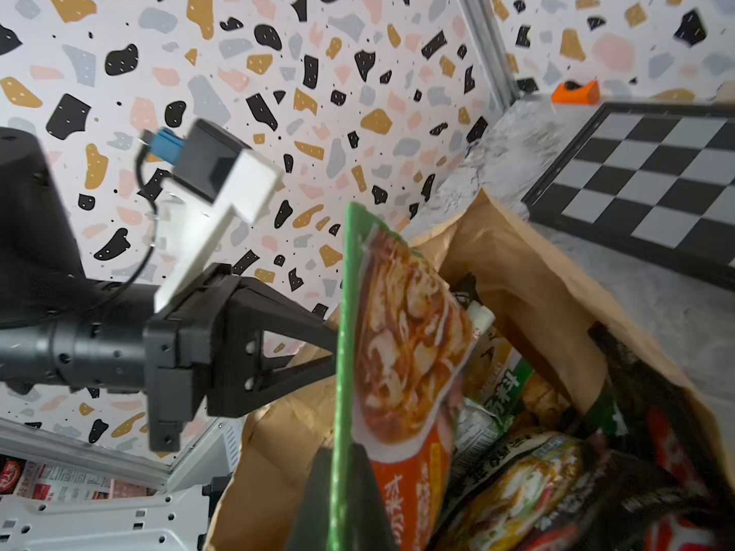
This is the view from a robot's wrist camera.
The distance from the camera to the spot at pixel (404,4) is 56.0 cm.
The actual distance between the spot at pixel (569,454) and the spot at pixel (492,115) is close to 66.5 cm.
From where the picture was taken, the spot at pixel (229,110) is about 50.4 cm away.
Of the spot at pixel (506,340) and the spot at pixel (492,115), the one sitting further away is the spot at pixel (492,115).
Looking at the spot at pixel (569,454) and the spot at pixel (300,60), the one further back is the spot at pixel (300,60).
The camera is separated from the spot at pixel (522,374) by 33.9 cm.
